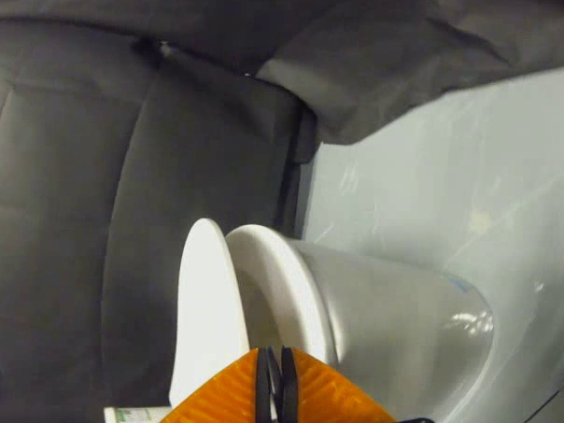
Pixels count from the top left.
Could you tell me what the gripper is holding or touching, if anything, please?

Nothing clearly held; contact is uncertain

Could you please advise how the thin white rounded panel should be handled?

Hold it gently by its edge and move it slowly so that it doesn't bend or knock against anything nearby.

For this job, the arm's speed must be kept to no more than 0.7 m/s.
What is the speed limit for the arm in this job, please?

The arm's speed limit is 0.7 m/s.

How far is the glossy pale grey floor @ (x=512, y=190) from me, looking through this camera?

about 35.7 centimeters

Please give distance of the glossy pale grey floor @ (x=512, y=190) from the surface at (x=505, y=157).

about 6.4 centimeters

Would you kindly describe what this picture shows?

An orange and black gripper is in front of a white rounded panel and a white open-rimmed object, with dark grey material and a shiny pale grey surface around them.

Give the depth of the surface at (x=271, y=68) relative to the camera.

about 72.2 centimeters

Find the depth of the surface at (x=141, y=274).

about 66.7 centimeters

